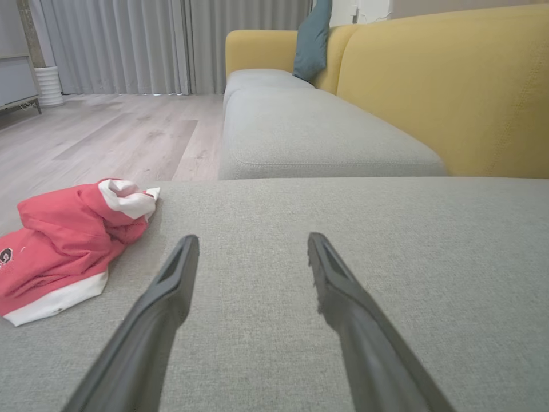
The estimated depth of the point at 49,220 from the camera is 23.5 centimeters.
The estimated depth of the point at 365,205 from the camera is 39.1 centimeters.
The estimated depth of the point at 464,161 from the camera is 72.6 centimeters.
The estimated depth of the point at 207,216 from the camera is 35.3 centimeters.
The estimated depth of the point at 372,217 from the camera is 36.1 centimeters.
